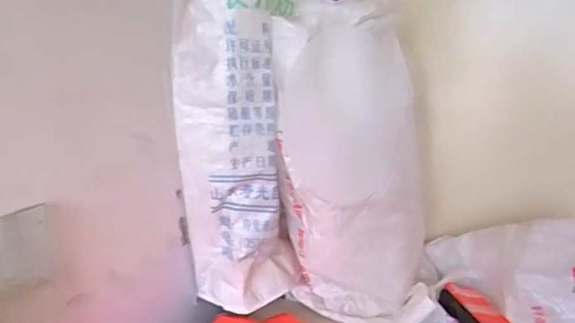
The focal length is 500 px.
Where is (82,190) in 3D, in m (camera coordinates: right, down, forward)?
(-0.305, 0.043, 0.758)

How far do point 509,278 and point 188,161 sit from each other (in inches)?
27.70

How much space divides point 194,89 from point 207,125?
69 millimetres

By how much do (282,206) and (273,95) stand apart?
10.55 inches

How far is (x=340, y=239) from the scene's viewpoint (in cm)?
103.0

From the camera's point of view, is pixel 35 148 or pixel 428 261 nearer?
pixel 35 148

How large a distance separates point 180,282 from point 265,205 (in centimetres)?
24.2

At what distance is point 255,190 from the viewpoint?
0.967m

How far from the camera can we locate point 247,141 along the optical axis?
3.053ft

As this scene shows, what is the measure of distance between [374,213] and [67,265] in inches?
22.45

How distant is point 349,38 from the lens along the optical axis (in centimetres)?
97.9

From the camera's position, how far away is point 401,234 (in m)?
1.061

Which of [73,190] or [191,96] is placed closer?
[73,190]

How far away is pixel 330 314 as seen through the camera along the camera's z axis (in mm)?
1095

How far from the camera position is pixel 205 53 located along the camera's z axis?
0.870 metres

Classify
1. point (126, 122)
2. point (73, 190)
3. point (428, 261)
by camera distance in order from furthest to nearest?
point (428, 261) > point (126, 122) > point (73, 190)

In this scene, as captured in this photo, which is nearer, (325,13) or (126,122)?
(126,122)

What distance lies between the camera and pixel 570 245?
0.998 meters

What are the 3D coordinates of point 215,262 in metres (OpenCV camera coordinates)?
(-0.148, 0.208, 1.035)

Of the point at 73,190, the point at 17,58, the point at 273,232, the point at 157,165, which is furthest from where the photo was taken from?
the point at 273,232

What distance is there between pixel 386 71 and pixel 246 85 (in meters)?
0.285

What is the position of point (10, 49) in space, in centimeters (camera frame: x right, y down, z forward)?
(-33.2, -13.4, 61.2)

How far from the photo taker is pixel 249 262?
3.306ft
